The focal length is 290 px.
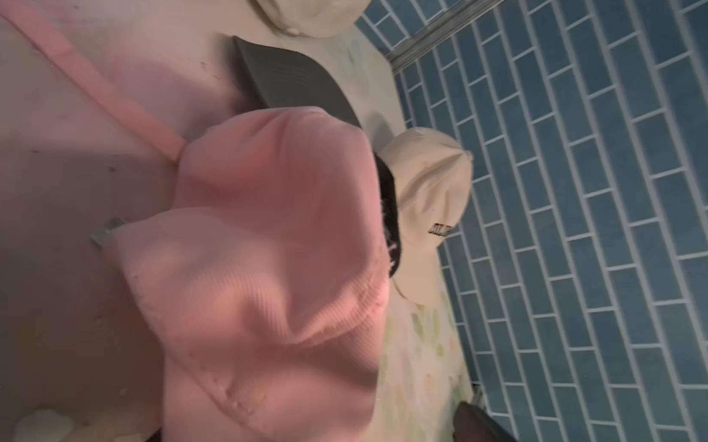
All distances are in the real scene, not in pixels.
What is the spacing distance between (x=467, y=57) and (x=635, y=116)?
0.31 meters

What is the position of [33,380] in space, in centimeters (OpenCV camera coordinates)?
(-13.1, 6.0, 9.9)

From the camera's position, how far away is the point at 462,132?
681 millimetres

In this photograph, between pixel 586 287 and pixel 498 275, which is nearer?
pixel 586 287

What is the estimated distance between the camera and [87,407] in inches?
4.29

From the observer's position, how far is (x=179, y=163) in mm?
178

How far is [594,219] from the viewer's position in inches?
22.12

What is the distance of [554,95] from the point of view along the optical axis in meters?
0.60

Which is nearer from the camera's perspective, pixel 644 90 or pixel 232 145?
pixel 232 145

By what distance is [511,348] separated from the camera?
62.1 cm

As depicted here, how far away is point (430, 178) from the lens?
422 millimetres

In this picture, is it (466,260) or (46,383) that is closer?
(46,383)

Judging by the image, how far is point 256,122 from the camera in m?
0.15

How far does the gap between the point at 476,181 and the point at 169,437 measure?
2.253 ft

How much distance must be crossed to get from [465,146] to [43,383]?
2.349 ft

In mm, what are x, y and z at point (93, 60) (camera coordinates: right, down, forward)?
(-145, -84, 154)

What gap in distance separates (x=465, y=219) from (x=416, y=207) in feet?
0.97
